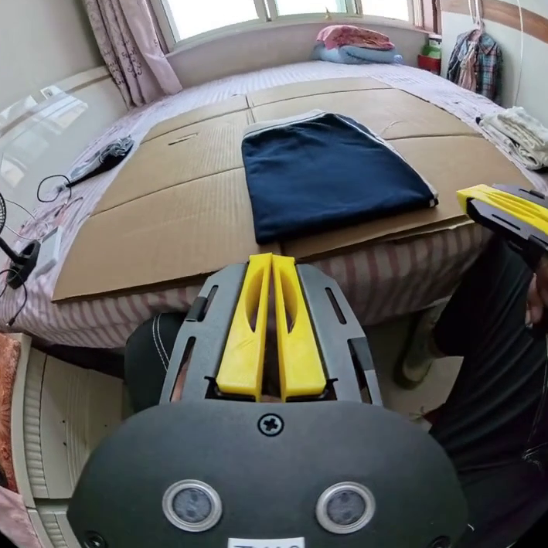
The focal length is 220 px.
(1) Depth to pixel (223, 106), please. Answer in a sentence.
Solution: From the viewpoint of this photo, pixel (223, 106) is 829 millimeters away.
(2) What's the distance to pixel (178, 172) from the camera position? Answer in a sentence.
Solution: Pixel (178, 172) is at a depth of 506 millimeters.
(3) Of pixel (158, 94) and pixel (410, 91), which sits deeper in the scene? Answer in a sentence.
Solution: Of pixel (158, 94) and pixel (410, 91), the one sitting further away is pixel (158, 94).
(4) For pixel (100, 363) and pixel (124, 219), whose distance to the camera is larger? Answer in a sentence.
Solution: Of pixel (100, 363) and pixel (124, 219), the one with the larger depth is pixel (100, 363).
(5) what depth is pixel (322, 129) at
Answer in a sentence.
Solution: Pixel (322, 129) has a depth from the camera of 434 millimeters.
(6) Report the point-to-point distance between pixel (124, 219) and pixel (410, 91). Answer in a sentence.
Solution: From pixel (124, 219) to pixel (410, 91) it is 1278 millimeters.
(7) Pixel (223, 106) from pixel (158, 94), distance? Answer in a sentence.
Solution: The real-world distance between pixel (223, 106) and pixel (158, 94) is approximately 1493 millimeters.
